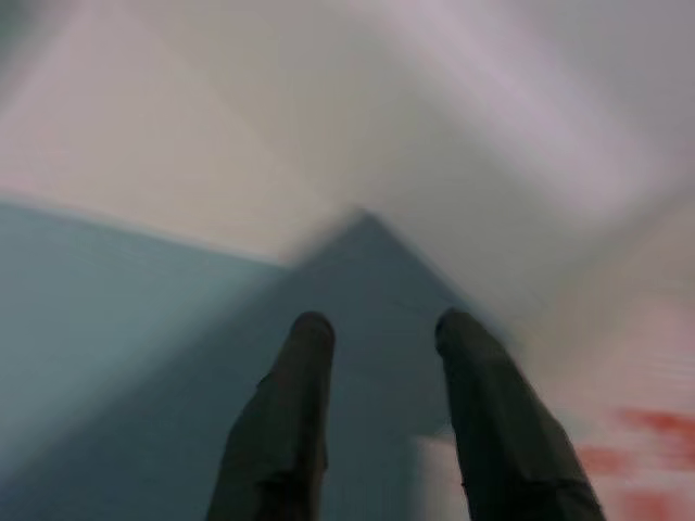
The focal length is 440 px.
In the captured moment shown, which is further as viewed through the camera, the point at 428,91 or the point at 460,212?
the point at 460,212

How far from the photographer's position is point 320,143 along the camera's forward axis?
2.655 feet

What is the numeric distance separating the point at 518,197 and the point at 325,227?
0.407 m

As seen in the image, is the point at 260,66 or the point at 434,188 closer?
the point at 260,66

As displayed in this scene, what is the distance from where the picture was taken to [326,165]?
823 mm

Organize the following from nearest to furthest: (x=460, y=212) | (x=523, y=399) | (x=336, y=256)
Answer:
(x=523, y=399) < (x=336, y=256) < (x=460, y=212)

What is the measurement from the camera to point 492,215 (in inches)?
36.62

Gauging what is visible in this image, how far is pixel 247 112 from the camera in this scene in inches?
31.81

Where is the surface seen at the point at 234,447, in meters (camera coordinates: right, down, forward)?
(-0.018, 0.028, 0.067)

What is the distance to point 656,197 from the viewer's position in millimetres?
808

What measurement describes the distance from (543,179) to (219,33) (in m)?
0.667

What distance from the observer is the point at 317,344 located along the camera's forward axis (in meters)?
0.086

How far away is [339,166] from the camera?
83.0 cm

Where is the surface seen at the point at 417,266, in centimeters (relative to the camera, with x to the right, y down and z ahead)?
(13.4, 1.2, 90.2)

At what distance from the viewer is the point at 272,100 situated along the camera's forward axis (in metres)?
0.797

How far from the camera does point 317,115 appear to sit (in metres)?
0.795

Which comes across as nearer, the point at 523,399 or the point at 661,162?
the point at 523,399

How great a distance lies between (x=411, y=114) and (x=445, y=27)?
154 mm

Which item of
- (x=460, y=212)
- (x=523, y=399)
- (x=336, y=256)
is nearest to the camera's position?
(x=523, y=399)

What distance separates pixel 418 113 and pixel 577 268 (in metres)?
0.449

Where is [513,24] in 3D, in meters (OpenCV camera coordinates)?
(0.282, -0.413, 0.769)

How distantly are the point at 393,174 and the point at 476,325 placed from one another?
79.7 centimetres

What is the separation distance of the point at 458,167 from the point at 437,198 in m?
0.081
